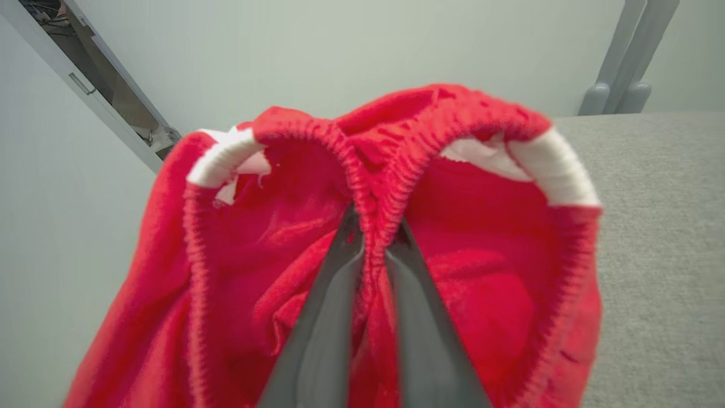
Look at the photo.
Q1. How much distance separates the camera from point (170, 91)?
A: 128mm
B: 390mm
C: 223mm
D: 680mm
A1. D

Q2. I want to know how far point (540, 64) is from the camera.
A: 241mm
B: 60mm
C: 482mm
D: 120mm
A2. C

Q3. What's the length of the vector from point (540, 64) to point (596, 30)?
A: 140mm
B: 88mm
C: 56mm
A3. B

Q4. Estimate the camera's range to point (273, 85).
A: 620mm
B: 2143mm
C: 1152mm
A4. A

